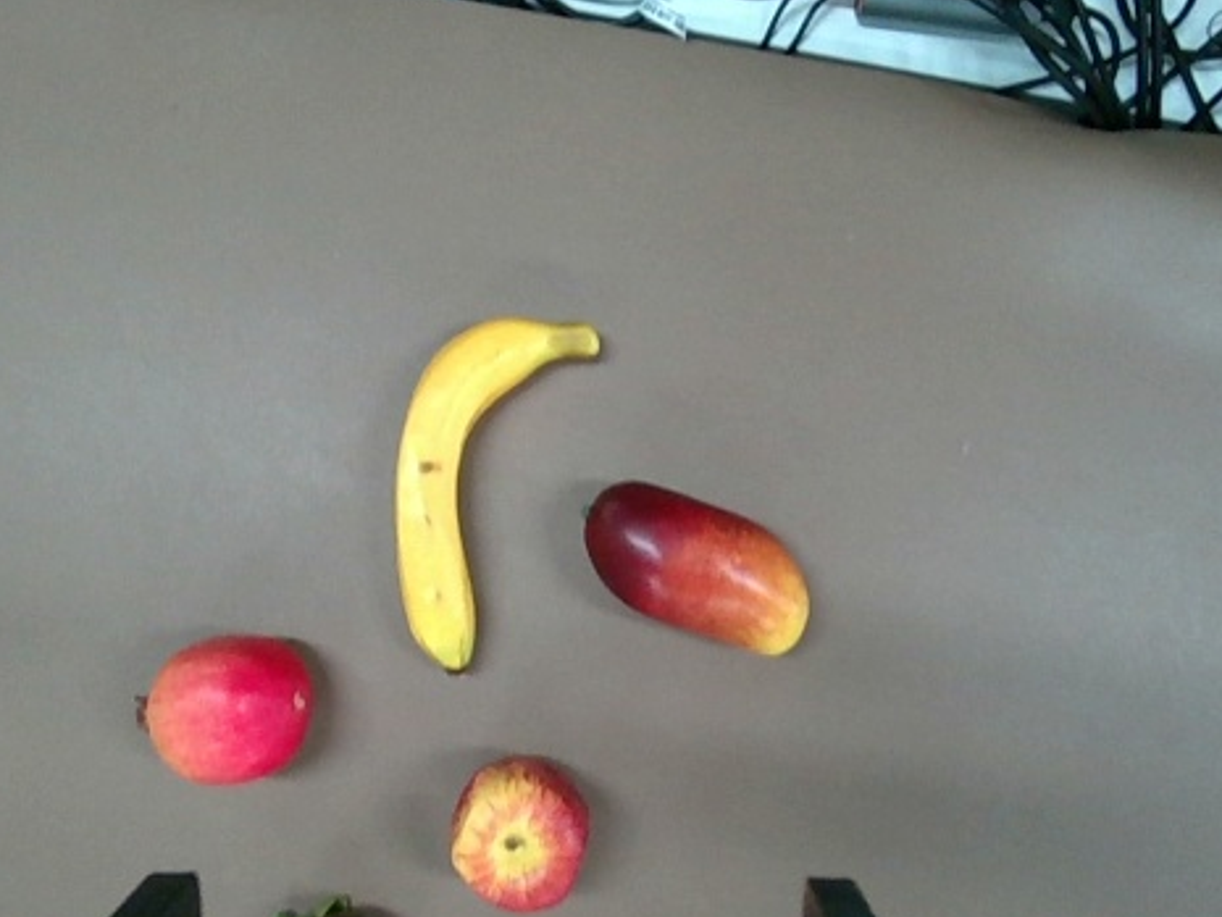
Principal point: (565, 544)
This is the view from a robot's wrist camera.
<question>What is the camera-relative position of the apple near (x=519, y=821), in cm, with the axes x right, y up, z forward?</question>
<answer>(-2.2, -13.2, 48.8)</answer>
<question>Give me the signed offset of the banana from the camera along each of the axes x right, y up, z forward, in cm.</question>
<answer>(-3.9, 9.6, 52.1)</answer>
